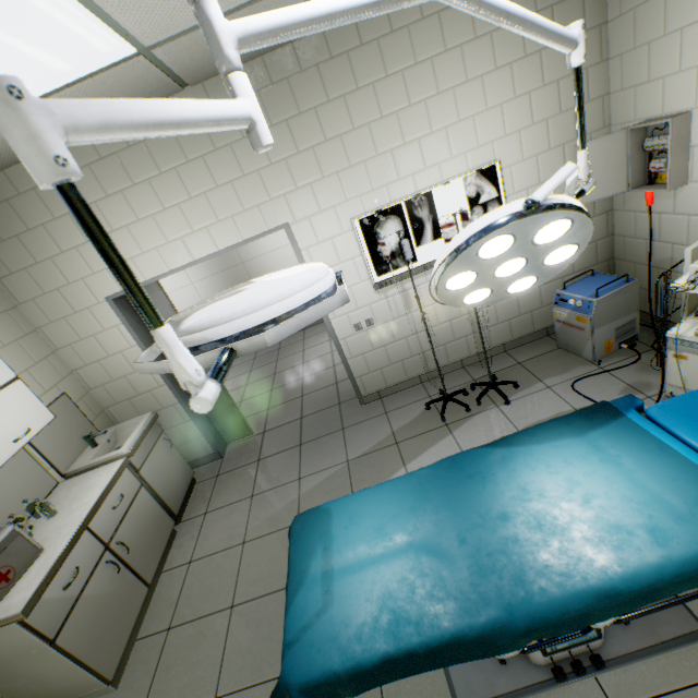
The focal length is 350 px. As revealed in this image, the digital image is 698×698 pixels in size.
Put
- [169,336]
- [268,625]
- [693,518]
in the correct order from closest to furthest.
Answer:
[169,336]
[693,518]
[268,625]

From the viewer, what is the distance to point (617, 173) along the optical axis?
2971 mm

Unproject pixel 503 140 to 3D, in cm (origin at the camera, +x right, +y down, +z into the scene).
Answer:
(136, -184, 308)

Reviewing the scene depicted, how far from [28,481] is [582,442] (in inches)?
151

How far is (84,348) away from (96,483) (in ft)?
4.65

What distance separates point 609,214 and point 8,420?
17.5 ft

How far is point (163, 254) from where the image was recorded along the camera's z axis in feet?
10.4

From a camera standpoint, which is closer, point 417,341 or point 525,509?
point 525,509

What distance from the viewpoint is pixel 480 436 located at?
303cm

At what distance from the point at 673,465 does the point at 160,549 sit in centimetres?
359

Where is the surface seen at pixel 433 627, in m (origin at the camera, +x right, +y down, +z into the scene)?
(0.29, 0.97, 1.21)

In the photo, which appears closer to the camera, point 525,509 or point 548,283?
point 525,509

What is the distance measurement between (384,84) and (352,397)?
310 cm

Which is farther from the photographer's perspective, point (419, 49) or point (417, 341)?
point (417, 341)

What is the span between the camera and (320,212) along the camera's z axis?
10.4 ft

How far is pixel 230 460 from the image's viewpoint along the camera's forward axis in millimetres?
4043

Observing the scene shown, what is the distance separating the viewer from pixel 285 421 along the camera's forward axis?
434cm

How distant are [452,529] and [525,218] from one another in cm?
125

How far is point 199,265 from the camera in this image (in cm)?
629

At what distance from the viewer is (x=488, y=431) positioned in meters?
3.05

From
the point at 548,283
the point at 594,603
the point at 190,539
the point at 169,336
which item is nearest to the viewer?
the point at 169,336

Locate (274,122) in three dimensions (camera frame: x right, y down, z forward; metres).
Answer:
(-0.61, -1.85, 2.85)

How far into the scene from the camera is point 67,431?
3.22 meters
